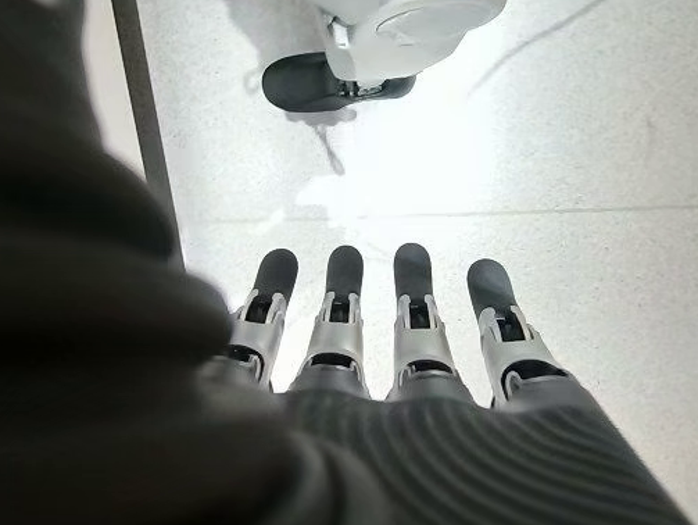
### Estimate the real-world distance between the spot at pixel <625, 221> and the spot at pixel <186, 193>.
About 56.7cm, straight-line.

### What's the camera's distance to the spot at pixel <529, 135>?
Its depth is about 50.9cm.

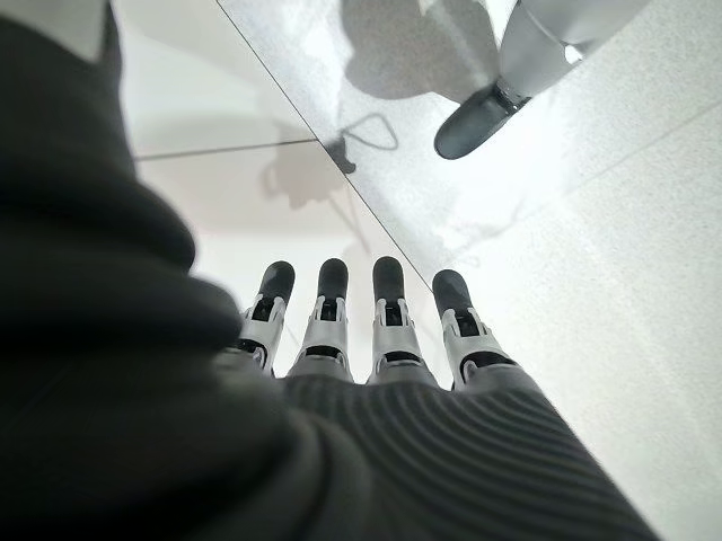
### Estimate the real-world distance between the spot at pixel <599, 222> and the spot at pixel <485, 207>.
About 16.4cm, straight-line.

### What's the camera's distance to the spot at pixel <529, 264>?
Its depth is about 54.9cm.

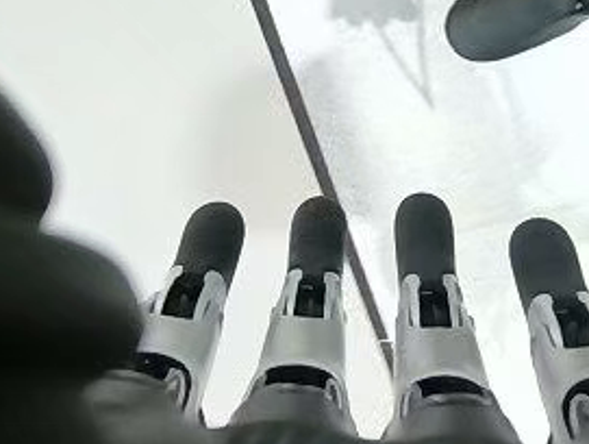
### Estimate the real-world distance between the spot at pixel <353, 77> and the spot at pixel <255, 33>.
About 11.1cm, straight-line.

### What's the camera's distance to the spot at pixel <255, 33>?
Its depth is about 48.3cm.

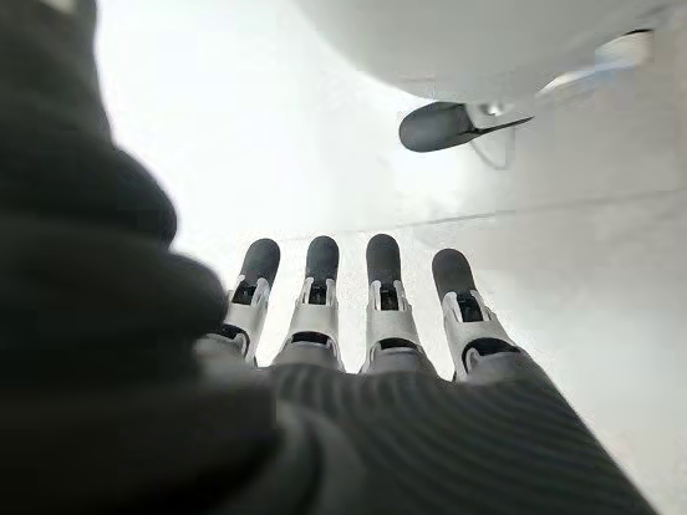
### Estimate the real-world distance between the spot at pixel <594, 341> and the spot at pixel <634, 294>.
About 7.2cm, straight-line.

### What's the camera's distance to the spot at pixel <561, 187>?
Its depth is about 46.5cm.

